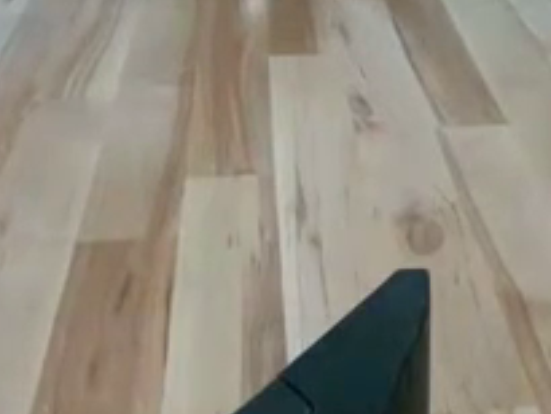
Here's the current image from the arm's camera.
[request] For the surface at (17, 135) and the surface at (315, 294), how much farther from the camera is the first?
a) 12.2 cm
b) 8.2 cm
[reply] a
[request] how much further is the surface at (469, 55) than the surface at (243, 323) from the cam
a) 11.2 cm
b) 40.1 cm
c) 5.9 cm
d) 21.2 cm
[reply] d
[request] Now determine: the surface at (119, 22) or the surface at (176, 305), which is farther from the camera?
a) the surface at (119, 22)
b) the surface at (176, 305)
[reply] a
